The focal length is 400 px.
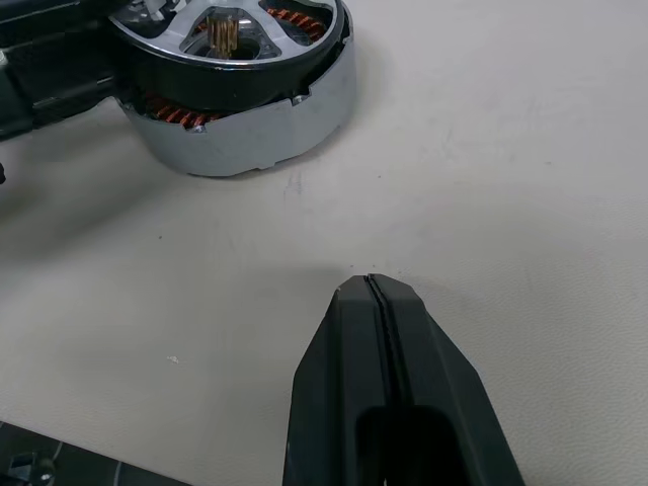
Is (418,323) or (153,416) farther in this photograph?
(153,416)

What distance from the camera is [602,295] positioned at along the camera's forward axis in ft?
0.352

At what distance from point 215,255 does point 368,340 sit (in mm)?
76

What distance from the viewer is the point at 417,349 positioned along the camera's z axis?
6.6cm

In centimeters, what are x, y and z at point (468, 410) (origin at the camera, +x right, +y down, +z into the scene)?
(2.2, 2.5, 6.0)

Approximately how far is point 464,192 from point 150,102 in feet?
0.358

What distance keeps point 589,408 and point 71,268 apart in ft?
0.508

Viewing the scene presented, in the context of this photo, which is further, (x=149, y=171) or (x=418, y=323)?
(x=149, y=171)

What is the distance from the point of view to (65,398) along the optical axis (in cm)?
11.1

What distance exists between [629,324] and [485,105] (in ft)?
0.290

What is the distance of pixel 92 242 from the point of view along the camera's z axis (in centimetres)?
13.8

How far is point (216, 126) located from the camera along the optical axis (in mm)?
128

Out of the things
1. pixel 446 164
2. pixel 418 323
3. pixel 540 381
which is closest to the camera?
pixel 418 323

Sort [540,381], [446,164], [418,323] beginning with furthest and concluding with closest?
[446,164], [540,381], [418,323]

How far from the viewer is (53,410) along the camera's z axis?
11.0cm

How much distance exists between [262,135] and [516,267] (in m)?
0.089

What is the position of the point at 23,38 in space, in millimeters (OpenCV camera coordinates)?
(-81, -56, 109)

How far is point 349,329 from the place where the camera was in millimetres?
68

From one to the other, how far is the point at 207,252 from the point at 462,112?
0.106m

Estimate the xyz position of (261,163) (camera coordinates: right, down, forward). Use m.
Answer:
(-0.020, -0.028, 0.142)

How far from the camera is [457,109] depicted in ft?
0.494

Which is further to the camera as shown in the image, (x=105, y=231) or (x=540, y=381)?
(x=105, y=231)

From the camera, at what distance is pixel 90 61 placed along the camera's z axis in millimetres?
123
